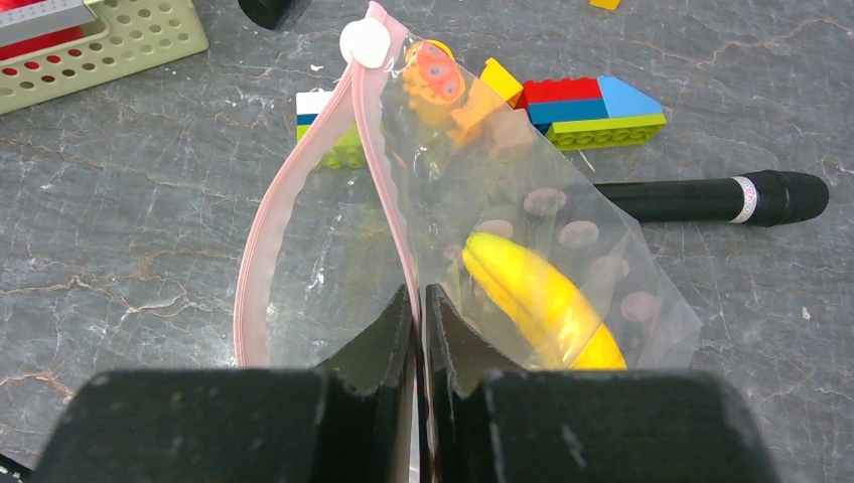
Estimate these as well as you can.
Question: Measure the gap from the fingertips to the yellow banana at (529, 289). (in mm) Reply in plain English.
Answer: About 190 millimetres.

